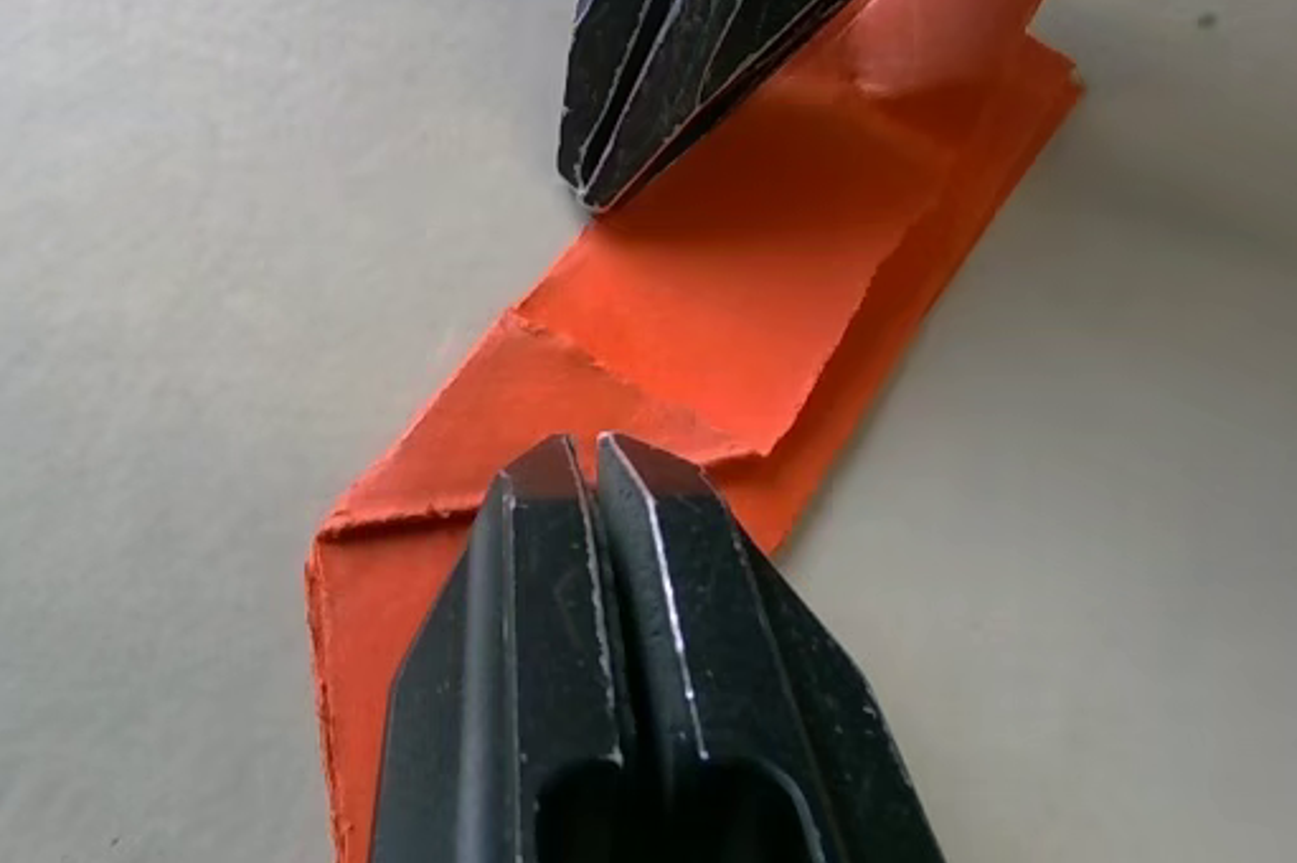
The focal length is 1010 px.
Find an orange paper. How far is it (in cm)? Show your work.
Pixel: (724, 321)
Edge pixels: (535, 290), (784, 532)
Apparent size = √((784 − 535)² + (532 − 290)²) = 347 px
True size ≈ 3.9 cm
Depth = focal length × true size / apparent size = 1010 × 3.9 / 347 = 11.4 cm
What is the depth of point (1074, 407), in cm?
11.1
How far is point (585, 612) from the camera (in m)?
0.066
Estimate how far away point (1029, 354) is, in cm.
11.4
